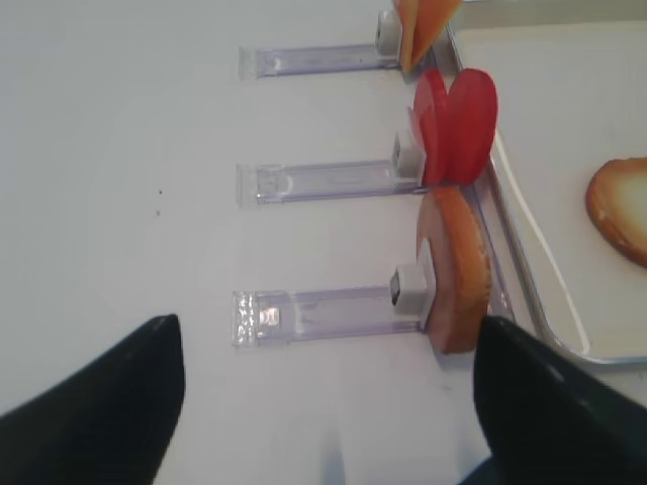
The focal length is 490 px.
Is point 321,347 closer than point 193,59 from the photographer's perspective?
Yes

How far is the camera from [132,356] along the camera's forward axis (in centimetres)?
9.5

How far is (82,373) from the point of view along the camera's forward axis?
90mm

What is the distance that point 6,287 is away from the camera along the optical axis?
0.354 m

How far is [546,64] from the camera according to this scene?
47.6cm

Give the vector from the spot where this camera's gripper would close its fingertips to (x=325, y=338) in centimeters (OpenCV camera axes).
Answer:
(-0.1, 5.1, 20.7)

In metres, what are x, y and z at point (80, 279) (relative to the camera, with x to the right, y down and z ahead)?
(-0.174, 0.042, 0.356)

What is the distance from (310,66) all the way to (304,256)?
21.3 cm

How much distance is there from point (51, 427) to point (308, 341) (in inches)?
10.33

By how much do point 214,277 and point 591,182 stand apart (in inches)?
11.68

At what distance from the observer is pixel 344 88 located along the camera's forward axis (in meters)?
0.465

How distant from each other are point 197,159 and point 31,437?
0.364 metres

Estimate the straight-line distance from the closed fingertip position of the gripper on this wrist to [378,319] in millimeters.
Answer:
220

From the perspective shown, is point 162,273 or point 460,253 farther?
point 162,273

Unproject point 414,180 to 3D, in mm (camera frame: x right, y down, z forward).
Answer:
(71, -31, 392)

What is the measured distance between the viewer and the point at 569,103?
1.465 ft

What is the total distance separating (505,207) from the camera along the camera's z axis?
372 mm

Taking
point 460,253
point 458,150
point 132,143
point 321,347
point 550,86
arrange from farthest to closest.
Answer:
1. point 550,86
2. point 132,143
3. point 458,150
4. point 321,347
5. point 460,253

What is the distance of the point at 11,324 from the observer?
33.8 cm

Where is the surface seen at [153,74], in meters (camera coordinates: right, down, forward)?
(-0.165, -0.140, 0.479)

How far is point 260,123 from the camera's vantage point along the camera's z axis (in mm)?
440

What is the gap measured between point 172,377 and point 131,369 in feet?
0.071

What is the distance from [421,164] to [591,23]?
28.6cm

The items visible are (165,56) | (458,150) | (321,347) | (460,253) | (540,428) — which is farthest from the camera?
(165,56)

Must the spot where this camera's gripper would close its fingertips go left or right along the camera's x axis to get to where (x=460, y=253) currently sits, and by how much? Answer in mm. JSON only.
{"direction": "right", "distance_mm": 68}

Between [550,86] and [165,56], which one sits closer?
[550,86]

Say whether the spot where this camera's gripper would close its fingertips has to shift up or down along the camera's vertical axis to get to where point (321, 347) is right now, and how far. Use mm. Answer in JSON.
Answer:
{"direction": "down", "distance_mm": 56}
